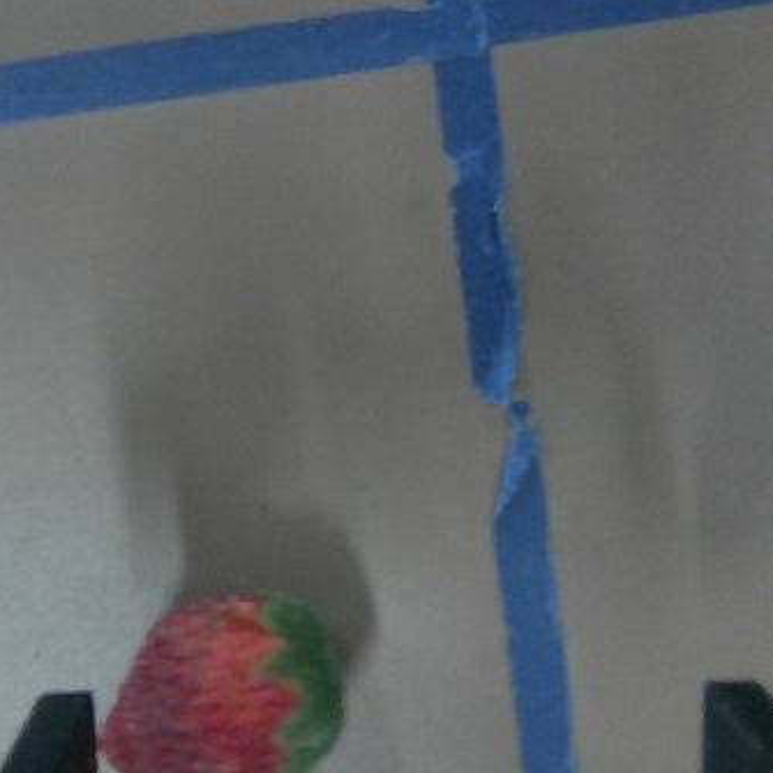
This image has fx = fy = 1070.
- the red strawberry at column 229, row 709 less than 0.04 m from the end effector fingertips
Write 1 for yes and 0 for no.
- 1
